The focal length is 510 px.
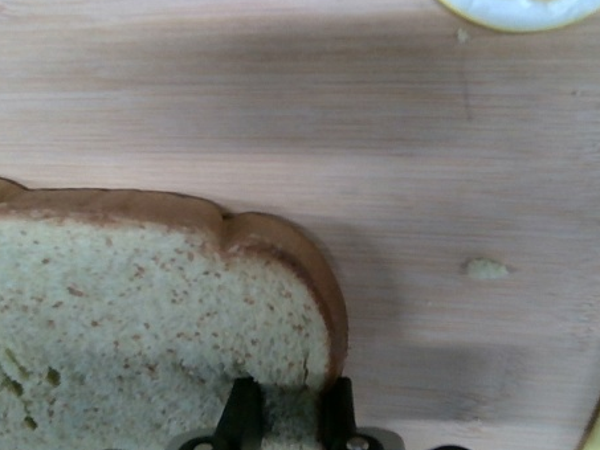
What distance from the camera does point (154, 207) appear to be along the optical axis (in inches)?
5.62

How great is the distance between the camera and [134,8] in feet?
0.430

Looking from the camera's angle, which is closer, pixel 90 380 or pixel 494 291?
pixel 494 291

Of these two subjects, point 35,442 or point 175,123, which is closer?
point 175,123

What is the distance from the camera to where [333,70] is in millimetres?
126

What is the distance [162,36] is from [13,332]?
0.332 feet

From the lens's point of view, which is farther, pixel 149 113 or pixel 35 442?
pixel 35 442

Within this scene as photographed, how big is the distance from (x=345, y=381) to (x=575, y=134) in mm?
93

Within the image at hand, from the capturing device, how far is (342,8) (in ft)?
0.392

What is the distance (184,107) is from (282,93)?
2.8cm

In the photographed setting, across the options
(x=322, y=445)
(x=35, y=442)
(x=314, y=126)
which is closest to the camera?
(x=314, y=126)

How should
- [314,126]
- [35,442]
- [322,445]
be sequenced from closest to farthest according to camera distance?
1. [314,126]
2. [322,445]
3. [35,442]

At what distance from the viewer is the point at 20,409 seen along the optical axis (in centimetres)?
17.7

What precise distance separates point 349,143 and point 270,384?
0.237 ft

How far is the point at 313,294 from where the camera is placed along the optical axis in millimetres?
134

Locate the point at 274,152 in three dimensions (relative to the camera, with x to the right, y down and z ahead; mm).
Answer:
(-7, -19, 138)

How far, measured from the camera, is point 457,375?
6.04 inches

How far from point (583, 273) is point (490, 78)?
0.190 ft

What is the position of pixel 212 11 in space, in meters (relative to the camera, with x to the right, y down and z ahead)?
(-0.021, -0.053, 0.127)

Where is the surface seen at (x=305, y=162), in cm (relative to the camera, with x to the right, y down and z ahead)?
(0.2, -1.7, 13.7)

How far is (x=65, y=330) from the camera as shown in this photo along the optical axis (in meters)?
0.156

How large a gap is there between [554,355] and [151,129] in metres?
0.131

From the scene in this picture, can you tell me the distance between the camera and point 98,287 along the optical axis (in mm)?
147
